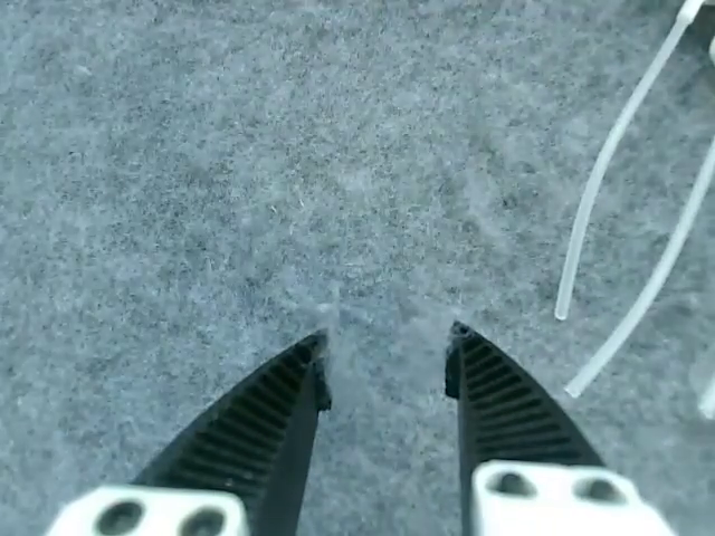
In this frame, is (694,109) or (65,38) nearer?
(694,109)

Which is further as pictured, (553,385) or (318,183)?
(318,183)

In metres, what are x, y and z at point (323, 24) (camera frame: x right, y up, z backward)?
(-0.011, 0.082, -0.171)

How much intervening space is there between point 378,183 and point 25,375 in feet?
0.44

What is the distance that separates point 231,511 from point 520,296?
0.322ft

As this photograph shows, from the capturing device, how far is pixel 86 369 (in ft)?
0.54

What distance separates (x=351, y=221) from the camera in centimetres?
15.6

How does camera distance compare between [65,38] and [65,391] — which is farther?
[65,38]

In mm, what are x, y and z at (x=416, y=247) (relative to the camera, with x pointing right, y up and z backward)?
(18, 6, -151)

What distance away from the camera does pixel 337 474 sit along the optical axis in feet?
0.47

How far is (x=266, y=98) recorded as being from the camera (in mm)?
171

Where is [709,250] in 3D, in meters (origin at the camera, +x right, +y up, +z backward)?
(0.093, 0.004, -0.134)

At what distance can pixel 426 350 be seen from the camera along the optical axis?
14.5 cm

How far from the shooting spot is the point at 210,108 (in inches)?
6.88

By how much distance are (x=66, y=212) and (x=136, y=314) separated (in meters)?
0.05

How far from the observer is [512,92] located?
0.503 feet

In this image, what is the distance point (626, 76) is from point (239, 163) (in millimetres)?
121

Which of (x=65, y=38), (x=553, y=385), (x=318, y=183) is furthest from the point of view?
(x=65, y=38)

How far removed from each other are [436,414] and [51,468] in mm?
124

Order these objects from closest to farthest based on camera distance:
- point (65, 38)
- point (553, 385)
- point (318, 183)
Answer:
point (553, 385) → point (318, 183) → point (65, 38)

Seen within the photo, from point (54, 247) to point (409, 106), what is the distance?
0.431 feet

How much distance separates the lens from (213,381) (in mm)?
156

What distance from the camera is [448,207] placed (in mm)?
151
